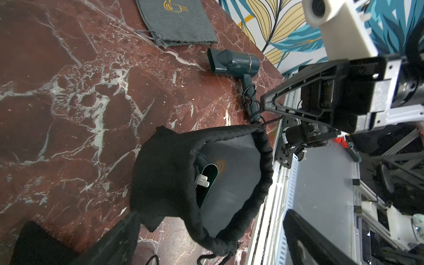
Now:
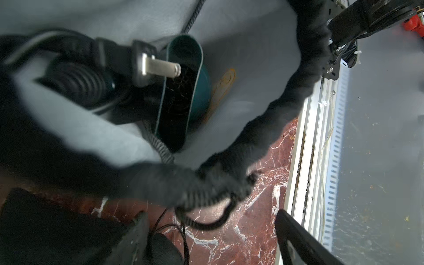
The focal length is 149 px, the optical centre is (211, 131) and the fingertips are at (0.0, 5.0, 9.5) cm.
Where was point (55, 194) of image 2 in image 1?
[57, 232]
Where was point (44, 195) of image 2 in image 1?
[48, 230]
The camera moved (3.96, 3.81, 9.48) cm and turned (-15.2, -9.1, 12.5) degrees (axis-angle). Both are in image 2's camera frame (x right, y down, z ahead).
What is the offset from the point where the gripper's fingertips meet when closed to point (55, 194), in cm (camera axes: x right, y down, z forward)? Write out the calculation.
Same point in image 1: (57, 232)
Lens distortion: small
With the camera's turn undone = (57, 232) rotated by (15.2, 9.1, -12.5) degrees = (130, 195)
Parallax in x = 130 - 55 = 75 px
Pixels from centre = 130 - 211 = -81 px
Depth = (focal length * move right - pixels from centre * move ahead) / parallax = (149 * 3.96 - (-81) * 9.48) / 75 = (590.04 - (-767.88)) / 75 = 1357.92 / 75 = 18.1 cm
Right of the camera ~ -19.0 cm
Down from the camera ~ 7.2 cm
From the fingertips = (right, down, depth) - fingertips = (-19.0, 7.2, 18.1) - (0.0, 5.0, 9.5) = (-19.0, 2.2, 8.6) cm
Between the fingers? no
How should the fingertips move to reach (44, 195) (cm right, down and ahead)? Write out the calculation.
Same point in image 1: (48, 230)
Lens distortion: small
With the camera's turn undone = (48, 230) rotated by (15.2, 9.1, -12.5) degrees = (123, 194)
Parallax in x = 123 - 44 = 79 px
Pixels from centre = 123 - 211 = -88 px
Depth = (focal length * move right - pixels from centre * move ahead) / parallax = (149 * 3.96 - (-88) * 9.48) / 79 = (590.04 - (-834.24)) / 79 = 1424.28 / 79 = 18.0 cm
Right of the camera ~ -20.3 cm
Down from the camera ~ 7.2 cm
From the fingertips = (right, down, depth) - fingertips = (-20.3, 7.2, 18.0) - (0.0, 5.0, 9.5) = (-20.3, 2.2, 8.5) cm
Between the fingers? no
